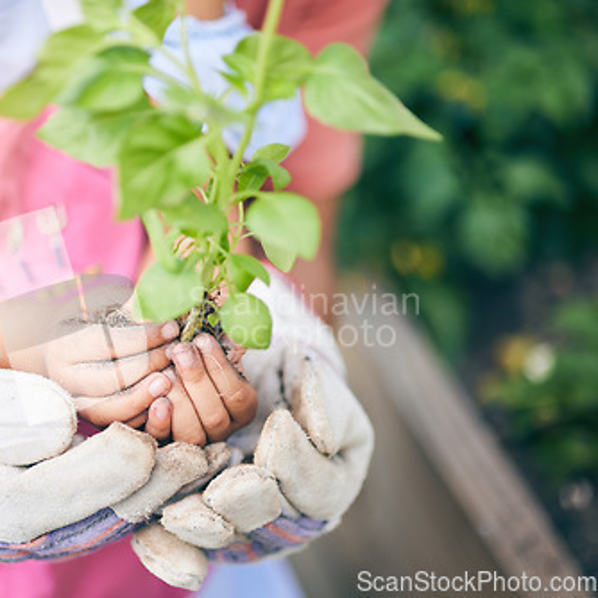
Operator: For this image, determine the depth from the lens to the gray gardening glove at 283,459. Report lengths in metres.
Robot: Approx. 0.873 meters
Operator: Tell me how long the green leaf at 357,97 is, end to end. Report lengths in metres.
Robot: Approx. 0.077 meters
